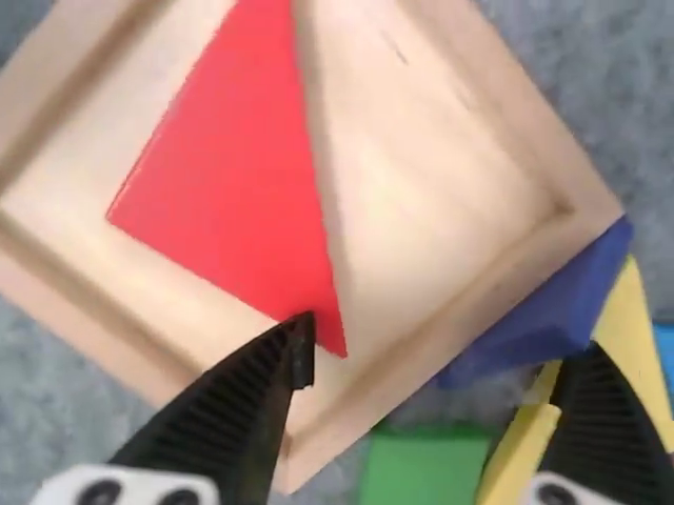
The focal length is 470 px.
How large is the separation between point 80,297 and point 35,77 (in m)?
0.053

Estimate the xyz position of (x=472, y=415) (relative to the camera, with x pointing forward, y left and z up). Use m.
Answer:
(0.146, -0.038, -0.050)

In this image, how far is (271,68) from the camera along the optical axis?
0.335 feet

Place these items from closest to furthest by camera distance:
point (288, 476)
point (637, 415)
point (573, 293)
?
1. point (637, 415)
2. point (573, 293)
3. point (288, 476)

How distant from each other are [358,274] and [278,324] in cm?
2.5

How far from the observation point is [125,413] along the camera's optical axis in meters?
0.136

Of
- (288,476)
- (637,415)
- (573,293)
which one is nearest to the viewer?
(637,415)

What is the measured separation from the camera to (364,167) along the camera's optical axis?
0.119 meters

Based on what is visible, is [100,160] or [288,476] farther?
[288,476]

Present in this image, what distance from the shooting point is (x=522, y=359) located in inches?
4.58

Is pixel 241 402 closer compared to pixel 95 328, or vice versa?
pixel 241 402

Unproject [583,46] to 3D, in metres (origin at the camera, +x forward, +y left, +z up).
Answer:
(0.115, -0.057, 0.050)

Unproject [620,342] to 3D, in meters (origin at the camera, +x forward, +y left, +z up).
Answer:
(0.132, -0.075, -0.025)

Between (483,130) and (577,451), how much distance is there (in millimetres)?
75

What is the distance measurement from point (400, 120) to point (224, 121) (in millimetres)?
42

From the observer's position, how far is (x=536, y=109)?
0.384ft

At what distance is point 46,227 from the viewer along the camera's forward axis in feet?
0.383

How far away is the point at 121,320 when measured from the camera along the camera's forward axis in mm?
126

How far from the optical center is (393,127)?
11.7cm

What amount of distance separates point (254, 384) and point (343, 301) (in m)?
0.039

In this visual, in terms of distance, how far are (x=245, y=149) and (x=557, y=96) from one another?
0.254 ft

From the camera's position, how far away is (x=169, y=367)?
13.0 centimetres
